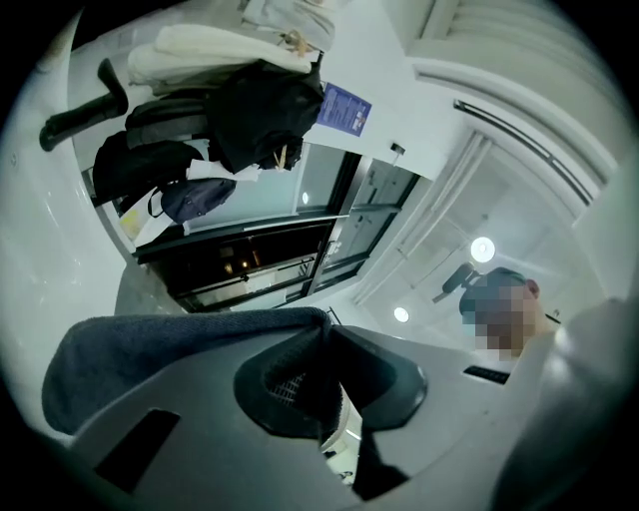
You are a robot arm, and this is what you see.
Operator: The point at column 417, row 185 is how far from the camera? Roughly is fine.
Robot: It's about 2.8 m away.
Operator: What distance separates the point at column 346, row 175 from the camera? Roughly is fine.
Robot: Somewhere near 1.8 m.
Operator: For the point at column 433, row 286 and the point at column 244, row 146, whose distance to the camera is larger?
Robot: The point at column 433, row 286 is farther.
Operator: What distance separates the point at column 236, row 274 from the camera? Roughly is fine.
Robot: The depth is 2.1 m.
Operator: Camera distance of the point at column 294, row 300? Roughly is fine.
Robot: Roughly 3.9 m from the viewpoint.
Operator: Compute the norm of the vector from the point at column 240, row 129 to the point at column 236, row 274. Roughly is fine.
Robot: approx 2.1 m
